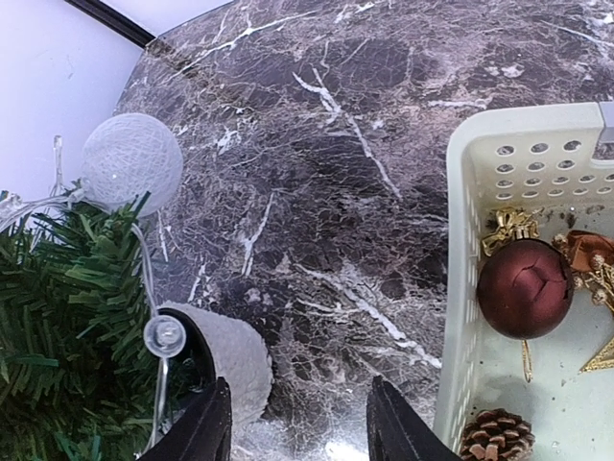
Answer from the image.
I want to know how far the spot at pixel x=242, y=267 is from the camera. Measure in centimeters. about 26.5 centimeters
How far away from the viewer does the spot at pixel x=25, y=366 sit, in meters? about 0.097 meters
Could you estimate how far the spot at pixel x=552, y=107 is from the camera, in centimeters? about 9.2 centimeters
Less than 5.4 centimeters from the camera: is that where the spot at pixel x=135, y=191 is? no
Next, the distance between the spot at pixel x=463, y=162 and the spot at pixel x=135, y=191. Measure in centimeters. about 12.8 centimeters
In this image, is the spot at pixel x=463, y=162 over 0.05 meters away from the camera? yes
